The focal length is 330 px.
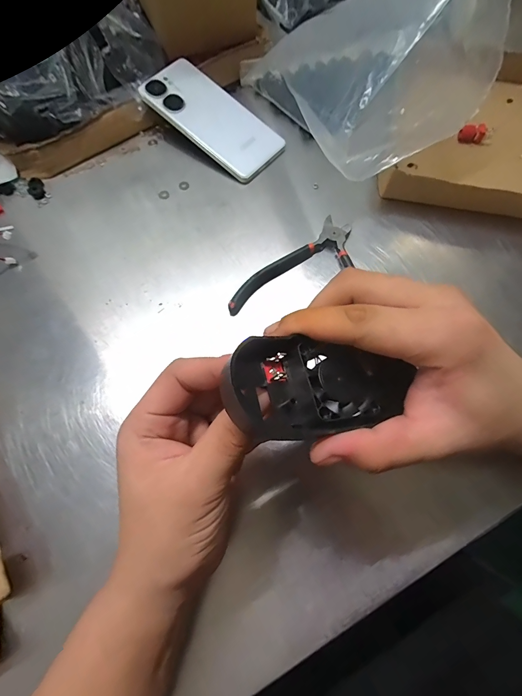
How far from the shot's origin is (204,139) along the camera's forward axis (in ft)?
1.192

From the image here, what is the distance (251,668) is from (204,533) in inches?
5.97

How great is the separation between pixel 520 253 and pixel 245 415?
327mm

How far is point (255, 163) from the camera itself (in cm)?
36.6

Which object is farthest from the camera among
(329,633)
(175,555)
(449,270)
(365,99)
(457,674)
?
(457,674)

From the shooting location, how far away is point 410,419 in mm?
158

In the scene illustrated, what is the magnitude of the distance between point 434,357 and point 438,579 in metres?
0.400

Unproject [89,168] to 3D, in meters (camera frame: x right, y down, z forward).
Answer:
(-0.197, -0.206, 0.384)

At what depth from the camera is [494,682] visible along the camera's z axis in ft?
1.136

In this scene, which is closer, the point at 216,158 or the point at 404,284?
the point at 404,284

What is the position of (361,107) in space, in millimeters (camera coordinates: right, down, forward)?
(82, -195, 271)

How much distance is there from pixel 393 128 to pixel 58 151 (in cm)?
35.6

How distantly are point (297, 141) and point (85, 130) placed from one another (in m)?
0.241

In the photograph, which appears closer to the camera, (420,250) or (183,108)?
(420,250)

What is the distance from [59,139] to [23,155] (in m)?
0.041

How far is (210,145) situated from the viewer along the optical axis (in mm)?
362

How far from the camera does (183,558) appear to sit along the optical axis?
0.157 metres

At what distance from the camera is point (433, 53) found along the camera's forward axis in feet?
1.188

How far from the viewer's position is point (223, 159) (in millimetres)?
361

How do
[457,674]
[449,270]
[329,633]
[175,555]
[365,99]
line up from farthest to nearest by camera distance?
[457,674]
[449,270]
[365,99]
[329,633]
[175,555]

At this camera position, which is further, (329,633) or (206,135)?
(206,135)

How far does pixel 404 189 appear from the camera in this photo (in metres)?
0.332

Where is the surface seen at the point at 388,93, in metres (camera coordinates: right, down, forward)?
(0.127, -0.253, 0.333)
